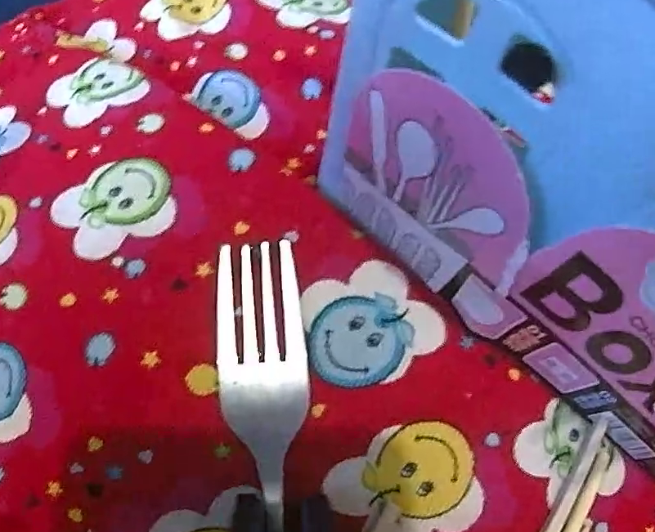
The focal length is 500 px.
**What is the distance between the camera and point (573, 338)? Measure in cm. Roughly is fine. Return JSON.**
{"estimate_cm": 12}

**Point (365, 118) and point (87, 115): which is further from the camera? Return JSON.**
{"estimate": "point (87, 115)"}

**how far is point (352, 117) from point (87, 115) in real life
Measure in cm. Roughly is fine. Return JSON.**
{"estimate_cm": 10}

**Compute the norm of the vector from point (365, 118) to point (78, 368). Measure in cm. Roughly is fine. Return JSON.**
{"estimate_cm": 10}

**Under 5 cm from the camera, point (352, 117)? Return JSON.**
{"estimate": false}

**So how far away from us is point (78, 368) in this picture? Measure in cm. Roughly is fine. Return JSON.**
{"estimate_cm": 13}

